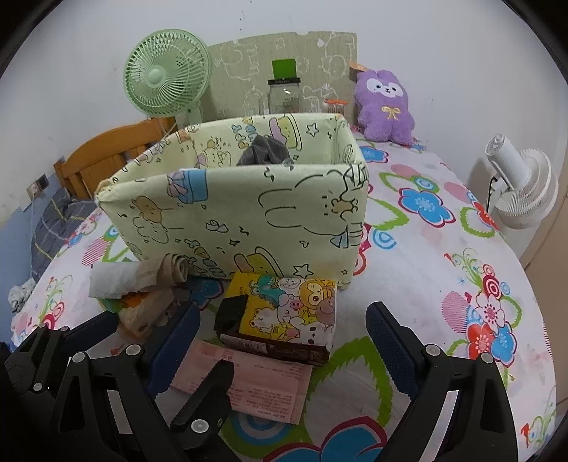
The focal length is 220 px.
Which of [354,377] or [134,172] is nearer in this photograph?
[354,377]

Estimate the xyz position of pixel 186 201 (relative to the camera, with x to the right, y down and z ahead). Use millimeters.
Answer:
(-57, -25, 120)

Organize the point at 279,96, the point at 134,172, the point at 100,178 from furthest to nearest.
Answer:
the point at 100,178, the point at 279,96, the point at 134,172

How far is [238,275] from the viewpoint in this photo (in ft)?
0.497

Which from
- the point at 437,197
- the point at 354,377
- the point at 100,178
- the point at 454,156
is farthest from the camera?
the point at 100,178

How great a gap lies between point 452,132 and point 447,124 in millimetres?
32

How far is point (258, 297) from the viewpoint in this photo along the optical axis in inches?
5.36

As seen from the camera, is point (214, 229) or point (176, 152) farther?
point (176, 152)

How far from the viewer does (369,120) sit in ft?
1.320

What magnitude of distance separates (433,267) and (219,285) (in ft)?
0.632

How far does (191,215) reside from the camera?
12.9cm

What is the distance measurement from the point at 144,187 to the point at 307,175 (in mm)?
99

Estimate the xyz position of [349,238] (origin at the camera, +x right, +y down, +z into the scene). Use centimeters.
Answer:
(3.9, -0.3, 12.4)

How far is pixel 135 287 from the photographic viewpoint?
136 millimetres

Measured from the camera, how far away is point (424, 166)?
1.049 ft

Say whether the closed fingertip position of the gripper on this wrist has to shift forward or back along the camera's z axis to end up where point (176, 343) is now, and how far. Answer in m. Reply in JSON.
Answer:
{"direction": "back", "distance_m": 0.047}

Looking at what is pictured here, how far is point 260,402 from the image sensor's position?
0.101 m

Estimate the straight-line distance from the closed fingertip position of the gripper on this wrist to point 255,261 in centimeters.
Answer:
3.7

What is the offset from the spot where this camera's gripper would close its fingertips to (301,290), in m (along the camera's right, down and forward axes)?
(0.011, -0.007, 0.007)

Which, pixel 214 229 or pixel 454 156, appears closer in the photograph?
pixel 214 229

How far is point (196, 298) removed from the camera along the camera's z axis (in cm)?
16.8

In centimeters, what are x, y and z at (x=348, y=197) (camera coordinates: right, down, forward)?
(3.3, -2.3, 10.4)

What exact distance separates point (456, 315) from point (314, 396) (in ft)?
0.418

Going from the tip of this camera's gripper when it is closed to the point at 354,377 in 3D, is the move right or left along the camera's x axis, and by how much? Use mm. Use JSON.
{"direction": "right", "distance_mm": 44}

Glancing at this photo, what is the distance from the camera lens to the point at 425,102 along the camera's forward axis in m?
0.428

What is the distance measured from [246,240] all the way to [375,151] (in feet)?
1.173

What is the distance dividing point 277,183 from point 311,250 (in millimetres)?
50
